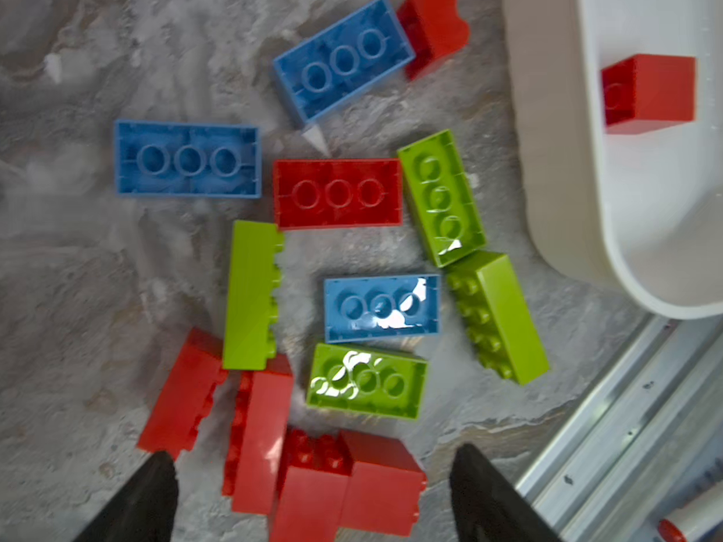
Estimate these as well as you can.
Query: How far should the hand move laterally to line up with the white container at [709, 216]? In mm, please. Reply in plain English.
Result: Measured left/right from the fingertips, the white container at [709, 216] sits 254 mm to the right.
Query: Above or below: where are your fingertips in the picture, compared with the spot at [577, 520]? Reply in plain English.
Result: The fingertips appear above the spot at [577, 520] in the picture.
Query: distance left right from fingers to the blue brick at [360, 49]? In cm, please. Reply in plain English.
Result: The lateral move that lines the hand up with the blue brick at [360, 49] is 2.7 cm to the right.
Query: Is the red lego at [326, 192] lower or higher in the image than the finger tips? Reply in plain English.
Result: In the image, the red lego at [326, 192] appears higher than the finger tips.
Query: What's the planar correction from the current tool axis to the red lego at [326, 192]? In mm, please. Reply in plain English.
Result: Aligning the claw with the red lego at [326, 192] in the gripper's frame takes 9 mm to the right and 23 mm up.
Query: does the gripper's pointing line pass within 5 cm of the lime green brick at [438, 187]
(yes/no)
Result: No
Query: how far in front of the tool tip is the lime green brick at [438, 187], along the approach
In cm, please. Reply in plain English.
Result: The forward distance from the fingertips along the tool axis to the lime green brick at [438, 187] is 14.1 cm.
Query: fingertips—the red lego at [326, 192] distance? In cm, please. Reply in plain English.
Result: The distance separating the red lego at [326, 192] from the fingertips is 12.4 cm.
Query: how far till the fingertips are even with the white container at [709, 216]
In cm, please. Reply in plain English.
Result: Looking down the gripper's axis, the fingertips are behind the white container at [709, 216] by 16.3 cm.
